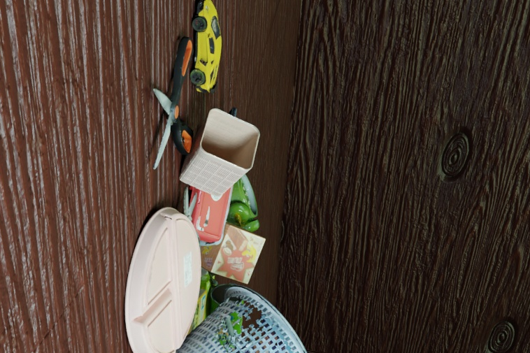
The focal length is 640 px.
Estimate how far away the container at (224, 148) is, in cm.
103.0
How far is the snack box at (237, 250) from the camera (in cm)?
121.0
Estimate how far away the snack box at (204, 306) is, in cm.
133.2
